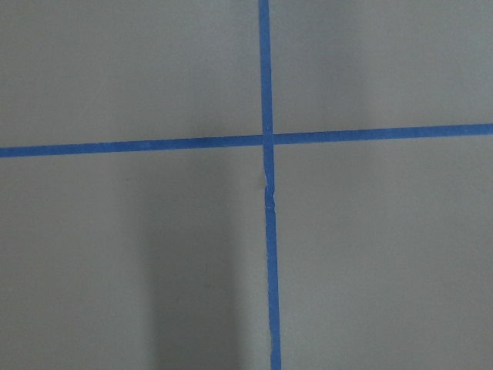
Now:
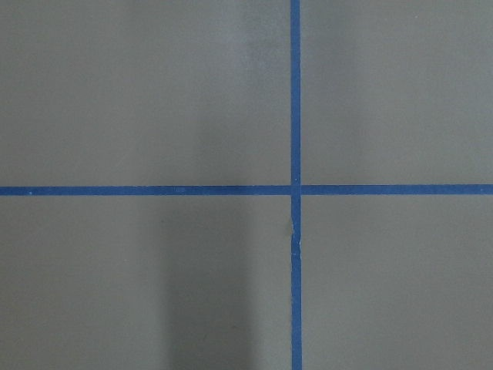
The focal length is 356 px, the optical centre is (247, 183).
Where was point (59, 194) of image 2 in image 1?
[16, 155]
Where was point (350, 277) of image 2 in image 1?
[327, 229]
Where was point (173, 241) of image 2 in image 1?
[140, 200]
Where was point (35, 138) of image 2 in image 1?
out of view
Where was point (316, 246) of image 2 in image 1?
[292, 198]
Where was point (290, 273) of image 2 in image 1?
[265, 227]
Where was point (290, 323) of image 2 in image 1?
[266, 279]
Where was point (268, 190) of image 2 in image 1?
[238, 140]
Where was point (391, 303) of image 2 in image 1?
[371, 254]
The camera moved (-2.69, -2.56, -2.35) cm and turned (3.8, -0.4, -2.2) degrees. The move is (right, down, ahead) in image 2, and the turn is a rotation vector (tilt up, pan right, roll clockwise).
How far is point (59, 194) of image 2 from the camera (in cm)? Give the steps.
Match in image 1: (16, 155)
Lens distortion: small
With the camera's turn undone = (16, 155) rotated by (-3.8, 0.4, 2.2) degrees = (21, 170)
Parallax in x = 21 − 59 = -38 px
Pixels from centre = 21 − 247 = -226 px
Depth = (focal length × move right − pixels from centre × move ahead) ÷ parallax = (356 × (-2.69) − (-226) × (-2.35)) ÷ (-38) = (-957.64 − 531.1) ÷ (-38) = -1488.74 ÷ (-38) = 39.2 cm
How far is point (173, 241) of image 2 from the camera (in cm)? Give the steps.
Match in image 1: (140, 200)
Lens distortion: small
With the camera's turn undone = (140, 200) rotated by (-3.8, 0.4, 2.2) degrees = (141, 220)
Parallax in x = 141 − 173 = -32 px
Pixels from centre = 141 − 247 = -106 px
Depth = (focal length × move right − pixels from centre × move ahead) ÷ parallax = (356 × (-2.69) − (-106) × (-2.35)) ÷ (-32) = (-957.64 − 249.1) ÷ (-32) = -1206.74 ÷ (-32) = 37.7 cm
